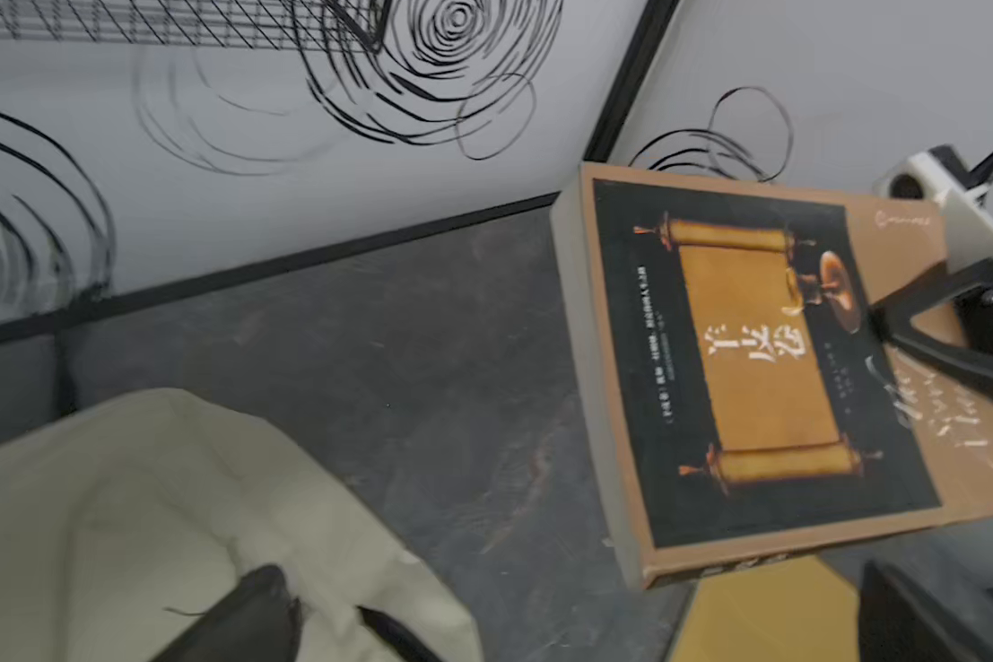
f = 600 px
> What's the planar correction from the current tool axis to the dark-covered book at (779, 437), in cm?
Right by 7.8 centimeters; down by 8.1 centimeters
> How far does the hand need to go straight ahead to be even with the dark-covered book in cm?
11.5 centimeters
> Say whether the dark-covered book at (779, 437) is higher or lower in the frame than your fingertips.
Higher
